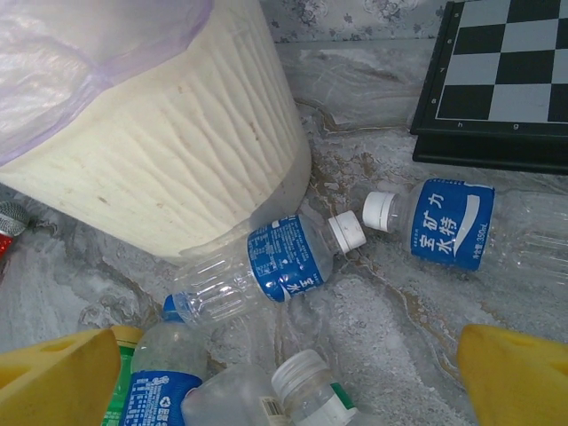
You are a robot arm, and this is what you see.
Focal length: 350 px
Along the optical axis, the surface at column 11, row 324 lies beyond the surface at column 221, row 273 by 6 inches.
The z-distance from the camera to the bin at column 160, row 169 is 9 inches.
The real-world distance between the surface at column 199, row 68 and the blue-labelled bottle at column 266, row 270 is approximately 6 inches.
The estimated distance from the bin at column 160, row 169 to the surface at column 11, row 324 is 14 inches.
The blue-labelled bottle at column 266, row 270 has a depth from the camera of 10 inches.
